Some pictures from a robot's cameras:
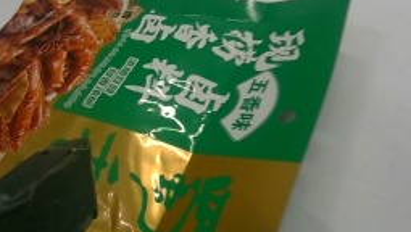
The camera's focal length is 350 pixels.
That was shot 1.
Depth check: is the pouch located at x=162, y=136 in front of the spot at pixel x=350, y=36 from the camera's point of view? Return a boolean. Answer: true
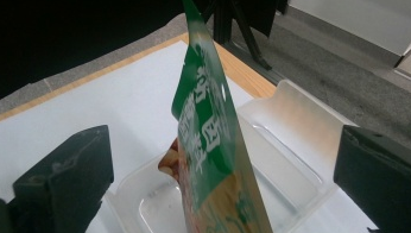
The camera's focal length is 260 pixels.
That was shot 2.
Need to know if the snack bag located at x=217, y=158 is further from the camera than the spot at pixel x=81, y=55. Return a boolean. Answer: false
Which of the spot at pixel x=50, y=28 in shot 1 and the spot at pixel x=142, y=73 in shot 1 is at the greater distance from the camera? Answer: spot at pixel x=50, y=28 in shot 1
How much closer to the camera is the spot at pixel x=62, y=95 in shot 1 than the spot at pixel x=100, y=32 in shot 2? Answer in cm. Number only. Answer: 114.9
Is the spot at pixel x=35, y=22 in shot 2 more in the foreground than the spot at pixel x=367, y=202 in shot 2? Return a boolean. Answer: false
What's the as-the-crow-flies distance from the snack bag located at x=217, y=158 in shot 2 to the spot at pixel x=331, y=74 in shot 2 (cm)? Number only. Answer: 147.0
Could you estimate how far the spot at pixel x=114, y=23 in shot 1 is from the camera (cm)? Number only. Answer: 22.0
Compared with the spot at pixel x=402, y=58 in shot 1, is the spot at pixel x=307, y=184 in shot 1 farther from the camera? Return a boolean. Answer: false
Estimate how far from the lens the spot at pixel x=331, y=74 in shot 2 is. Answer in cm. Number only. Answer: 142.6
